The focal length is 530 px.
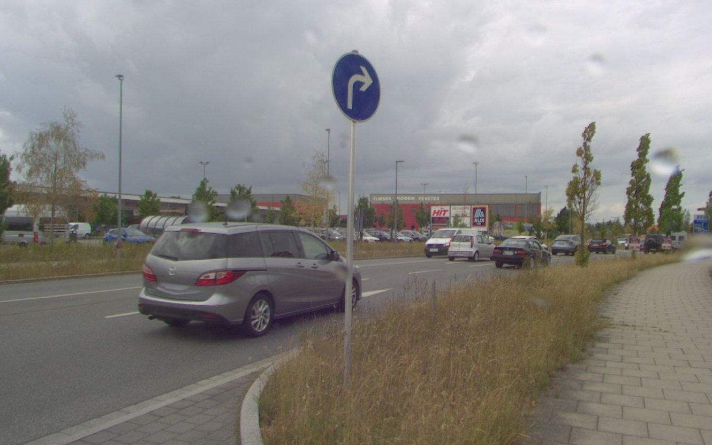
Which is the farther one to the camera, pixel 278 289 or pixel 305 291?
pixel 305 291

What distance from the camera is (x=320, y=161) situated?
129 feet

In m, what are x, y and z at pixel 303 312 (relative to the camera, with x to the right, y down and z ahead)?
(-0.86, 1.43, 8.67)

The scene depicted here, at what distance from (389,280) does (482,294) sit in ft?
20.7

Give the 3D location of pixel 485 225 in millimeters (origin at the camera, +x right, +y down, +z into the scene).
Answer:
(14636, 289, 58622)

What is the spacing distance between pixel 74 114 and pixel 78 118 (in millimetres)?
255

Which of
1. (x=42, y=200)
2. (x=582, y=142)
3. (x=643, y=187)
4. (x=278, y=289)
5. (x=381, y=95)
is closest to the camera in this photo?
(x=381, y=95)

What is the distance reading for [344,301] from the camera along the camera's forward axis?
32.7 ft

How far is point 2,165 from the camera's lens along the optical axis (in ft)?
87.8

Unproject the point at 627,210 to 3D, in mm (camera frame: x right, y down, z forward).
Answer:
(15753, -682, 29768)

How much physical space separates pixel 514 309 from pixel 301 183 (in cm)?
3046

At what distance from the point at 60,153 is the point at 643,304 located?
22.9 meters

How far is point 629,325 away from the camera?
8245 mm

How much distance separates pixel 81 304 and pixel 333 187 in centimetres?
2896

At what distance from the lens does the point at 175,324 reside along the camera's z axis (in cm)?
819

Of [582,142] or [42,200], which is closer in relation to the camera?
[582,142]

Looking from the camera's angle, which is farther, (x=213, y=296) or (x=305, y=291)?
(x=305, y=291)

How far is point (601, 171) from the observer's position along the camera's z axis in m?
19.8

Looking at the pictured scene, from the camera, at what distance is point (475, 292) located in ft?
33.1

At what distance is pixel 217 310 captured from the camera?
273 inches

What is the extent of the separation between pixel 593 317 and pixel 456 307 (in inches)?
86.4

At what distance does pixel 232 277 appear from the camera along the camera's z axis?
715 cm

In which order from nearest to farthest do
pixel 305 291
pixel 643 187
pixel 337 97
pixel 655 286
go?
pixel 337 97 → pixel 305 291 → pixel 655 286 → pixel 643 187
